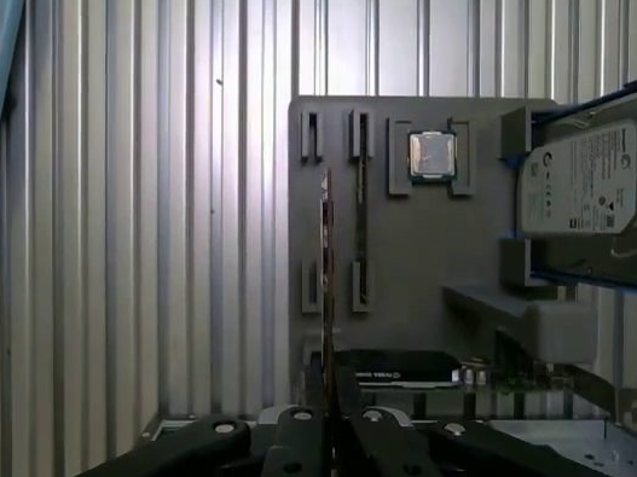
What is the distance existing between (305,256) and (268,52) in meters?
0.157

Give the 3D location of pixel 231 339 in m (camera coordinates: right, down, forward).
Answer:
(-0.066, 0.077, 0.360)

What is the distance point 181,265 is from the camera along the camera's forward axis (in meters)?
0.356

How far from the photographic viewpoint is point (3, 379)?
350 mm

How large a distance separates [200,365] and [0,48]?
0.264 meters

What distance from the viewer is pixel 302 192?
354 mm

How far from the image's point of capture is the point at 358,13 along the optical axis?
14.28 inches

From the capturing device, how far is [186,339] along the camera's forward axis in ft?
1.172

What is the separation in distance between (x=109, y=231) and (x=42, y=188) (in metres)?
0.059

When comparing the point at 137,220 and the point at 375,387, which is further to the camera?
the point at 137,220

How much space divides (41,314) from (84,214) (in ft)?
0.269

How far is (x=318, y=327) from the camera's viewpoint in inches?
13.94

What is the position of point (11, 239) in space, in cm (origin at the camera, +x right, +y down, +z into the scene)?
(-23.1, 0.1, 34.5)

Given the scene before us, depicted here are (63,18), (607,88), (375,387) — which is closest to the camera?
(375,387)

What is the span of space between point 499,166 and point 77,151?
31.8 centimetres

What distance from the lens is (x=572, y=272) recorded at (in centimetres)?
30.0

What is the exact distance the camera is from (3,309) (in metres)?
0.349

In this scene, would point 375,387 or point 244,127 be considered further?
point 244,127

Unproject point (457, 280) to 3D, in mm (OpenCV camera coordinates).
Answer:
(104, 32, 366)

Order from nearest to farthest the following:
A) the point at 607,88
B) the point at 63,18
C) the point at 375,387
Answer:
the point at 375,387
the point at 63,18
the point at 607,88

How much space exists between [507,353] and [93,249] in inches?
12.50

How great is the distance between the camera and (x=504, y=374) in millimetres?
307

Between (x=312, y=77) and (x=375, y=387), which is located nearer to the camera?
(x=375, y=387)
